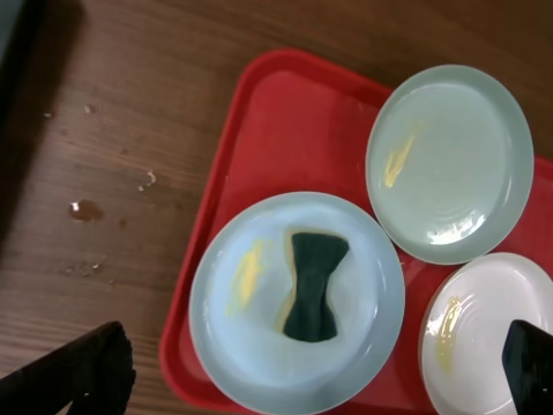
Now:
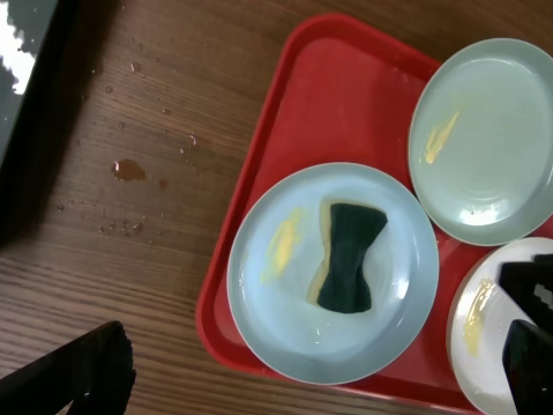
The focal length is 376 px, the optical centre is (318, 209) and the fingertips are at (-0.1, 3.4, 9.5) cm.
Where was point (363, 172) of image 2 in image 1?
[323, 200]
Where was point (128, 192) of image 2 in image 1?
[86, 233]
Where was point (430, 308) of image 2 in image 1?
[398, 330]
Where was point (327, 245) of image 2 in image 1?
[293, 274]
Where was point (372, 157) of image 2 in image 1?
[331, 185]
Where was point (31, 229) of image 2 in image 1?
out of view
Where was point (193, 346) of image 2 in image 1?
[157, 386]
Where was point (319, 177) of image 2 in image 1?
[279, 207]
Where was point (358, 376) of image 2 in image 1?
[330, 405]
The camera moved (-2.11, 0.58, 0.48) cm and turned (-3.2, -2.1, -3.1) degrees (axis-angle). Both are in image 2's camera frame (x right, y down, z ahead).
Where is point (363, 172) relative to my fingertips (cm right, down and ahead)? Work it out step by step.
In image 1: (323, 200)
Lens distortion: small
With the camera's turn undone = (323, 200) rotated by (3.2, 2.1, 3.1) degrees = (338, 180)
Parallax in x = 338 - 363 = -25 px
Pixels from centre = 338 - 318 = 20 px
Depth = (focal length * move right - pixels from centre * move ahead) / parallax = (376 * (-2.11) - 20 * 0.48) / (-25) = (-793.36 - 9.6) / (-25) = -802.96 / (-25) = 32.1 cm
Right of the camera = (x - centre x) * depth / focal length = (363 - 318) * 32.1 / 376 = 3.8 cm
Down from the camera = (y - centre y) * depth / focal length = (172 - 209) * 32.1 / 376 = -3.2 cm
From the fingertips = (right, down, depth) - fingertips = (3.8, -3.2, 32.1) - (-0.1, 3.4, 9.5) = (3.9, -6.6, 22.6) cm
Between the fingers? no
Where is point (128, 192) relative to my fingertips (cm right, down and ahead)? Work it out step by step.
In image 1: (86, 233)
Lens distortion: small
With the camera's turn undone = (86, 233) rotated by (3.2, 2.1, 3.1) degrees = (104, 200)
Parallax in x = 104 - 128 = -24 px
Pixels from centre = 104 - 318 = -214 px
Depth = (focal length * move right - pixels from centre * move ahead) / parallax = (376 * (-2.11) - (-214) * 0.48) / (-24) = (-793.36 - (-102.72)) / (-24) = -690.64 / (-24) = 28.8 cm
Right of the camera = (x - centre x) * depth / focal length = (128 - 318) * 28.8 / 376 = -14.6 cm
Down from the camera = (y - centre y) * depth / focal length = (192 - 209) * 28.8 / 376 = -1.3 cm
From the fingertips = (right, down, depth) - fingertips = (-14.6, -1.3, 28.8) - (-0.1, 3.4, 9.5) = (-14.5, -4.7, 19.3) cm
Between the fingers? no
